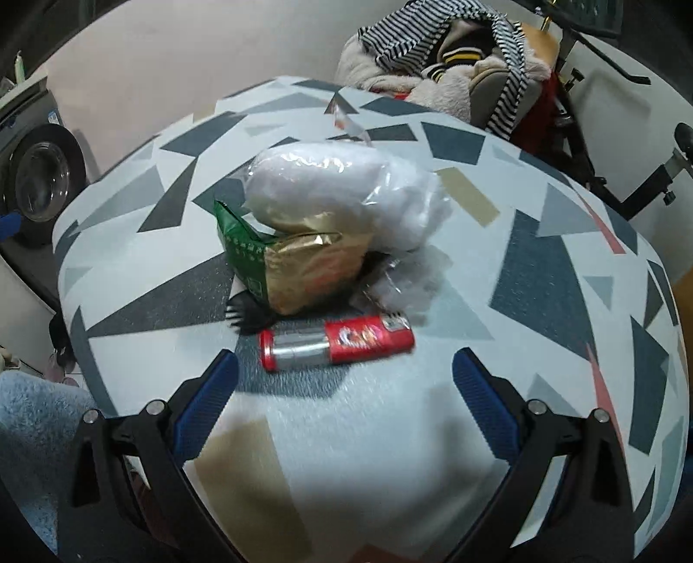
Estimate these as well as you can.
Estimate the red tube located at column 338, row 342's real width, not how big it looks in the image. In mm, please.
24 mm
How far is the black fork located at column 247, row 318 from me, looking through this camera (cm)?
15.3 cm
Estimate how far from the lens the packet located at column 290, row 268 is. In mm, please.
131 mm
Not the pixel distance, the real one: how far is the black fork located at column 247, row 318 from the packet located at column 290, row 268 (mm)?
49 mm
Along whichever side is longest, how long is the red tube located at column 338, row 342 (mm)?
84 mm
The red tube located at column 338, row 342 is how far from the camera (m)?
0.138 m
